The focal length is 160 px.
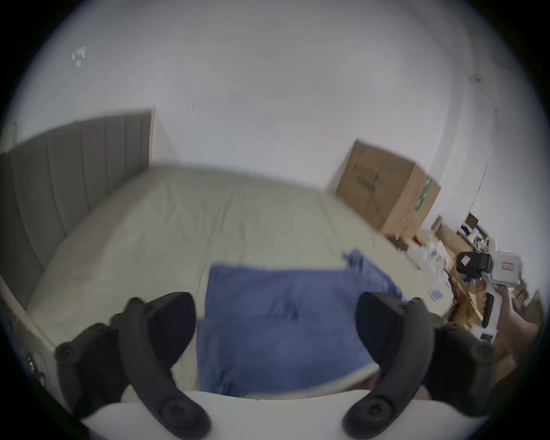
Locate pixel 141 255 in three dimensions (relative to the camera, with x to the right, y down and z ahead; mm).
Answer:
(-364, 93, 341)

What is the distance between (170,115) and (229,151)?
0.493m

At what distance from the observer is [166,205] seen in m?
0.560

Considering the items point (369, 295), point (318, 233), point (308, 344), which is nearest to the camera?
point (369, 295)

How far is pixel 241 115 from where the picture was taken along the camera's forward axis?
89.4 cm

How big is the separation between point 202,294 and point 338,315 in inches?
13.63

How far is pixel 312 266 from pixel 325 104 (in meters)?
1.080

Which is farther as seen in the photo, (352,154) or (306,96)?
(352,154)

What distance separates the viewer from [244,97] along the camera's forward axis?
2.715ft

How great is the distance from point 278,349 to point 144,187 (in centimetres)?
84.0

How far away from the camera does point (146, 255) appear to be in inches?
13.70

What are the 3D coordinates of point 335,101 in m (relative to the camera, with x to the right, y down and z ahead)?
(0.437, -0.861, 0.919)

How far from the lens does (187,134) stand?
88.2cm

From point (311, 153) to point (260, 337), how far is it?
1169 millimetres

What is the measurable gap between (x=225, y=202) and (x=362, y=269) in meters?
0.635

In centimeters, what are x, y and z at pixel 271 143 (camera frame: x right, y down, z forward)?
(-2.8, -53.1, 104.2)

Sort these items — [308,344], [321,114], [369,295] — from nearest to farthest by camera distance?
[369,295] → [308,344] → [321,114]

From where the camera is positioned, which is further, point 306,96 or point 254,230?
point 306,96

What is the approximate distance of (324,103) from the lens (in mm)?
922

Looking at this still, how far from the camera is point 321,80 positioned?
32.31 inches

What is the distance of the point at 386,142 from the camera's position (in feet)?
3.780

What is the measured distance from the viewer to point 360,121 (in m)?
1.023

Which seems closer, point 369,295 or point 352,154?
point 369,295
